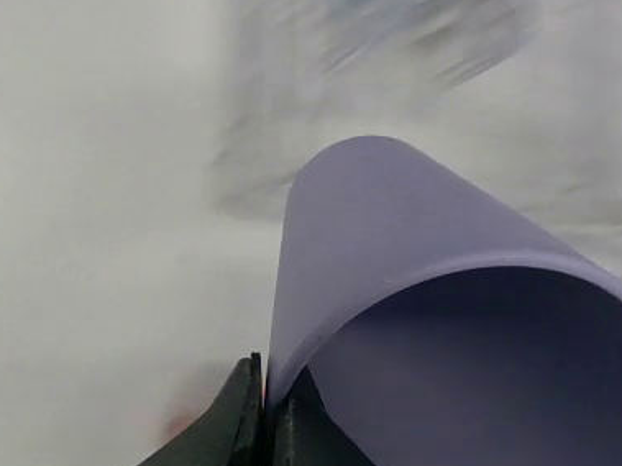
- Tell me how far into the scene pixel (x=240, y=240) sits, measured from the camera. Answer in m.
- It's roughly 0.481m from the lens.
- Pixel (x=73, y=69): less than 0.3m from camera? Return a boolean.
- false
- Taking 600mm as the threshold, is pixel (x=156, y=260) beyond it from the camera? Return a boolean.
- false
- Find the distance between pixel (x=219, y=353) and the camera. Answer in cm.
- 46.8cm.
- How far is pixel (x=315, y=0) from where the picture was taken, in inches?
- The camera is 20.5in from pixel (x=315, y=0).
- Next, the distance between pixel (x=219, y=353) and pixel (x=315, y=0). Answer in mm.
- About 283mm, straight-line.
